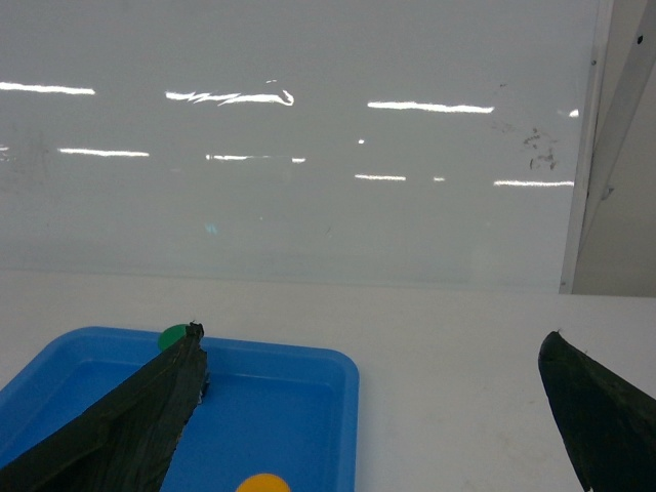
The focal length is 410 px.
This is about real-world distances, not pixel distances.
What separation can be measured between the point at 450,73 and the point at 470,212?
19.5 cm

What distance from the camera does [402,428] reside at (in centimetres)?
39.4

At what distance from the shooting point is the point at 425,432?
39.2 centimetres

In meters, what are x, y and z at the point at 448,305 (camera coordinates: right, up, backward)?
(0.157, -0.068, -0.568)

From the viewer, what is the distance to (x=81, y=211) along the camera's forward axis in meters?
0.605

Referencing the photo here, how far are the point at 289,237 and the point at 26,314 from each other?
1.147 ft

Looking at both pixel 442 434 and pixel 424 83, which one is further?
pixel 424 83

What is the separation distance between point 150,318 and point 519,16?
2.026 ft

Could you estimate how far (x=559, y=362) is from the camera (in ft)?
0.302

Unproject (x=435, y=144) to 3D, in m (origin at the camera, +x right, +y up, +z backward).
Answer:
(0.141, 0.159, -0.576)

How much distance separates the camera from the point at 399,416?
0.405 meters

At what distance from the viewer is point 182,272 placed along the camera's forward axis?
61.9cm

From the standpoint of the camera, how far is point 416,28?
54.0 centimetres

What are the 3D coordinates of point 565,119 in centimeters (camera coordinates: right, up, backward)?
(32.4, 19.4, -57.4)

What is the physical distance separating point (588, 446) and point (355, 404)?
311 mm

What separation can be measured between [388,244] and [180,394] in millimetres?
531

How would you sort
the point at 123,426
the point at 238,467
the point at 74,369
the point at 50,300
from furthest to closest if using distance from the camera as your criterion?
the point at 50,300, the point at 74,369, the point at 238,467, the point at 123,426

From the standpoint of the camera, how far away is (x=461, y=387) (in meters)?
0.443

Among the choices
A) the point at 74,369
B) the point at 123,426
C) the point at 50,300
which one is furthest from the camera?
the point at 50,300

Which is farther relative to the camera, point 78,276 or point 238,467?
point 78,276

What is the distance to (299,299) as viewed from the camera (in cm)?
56.4

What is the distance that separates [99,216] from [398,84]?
470 millimetres
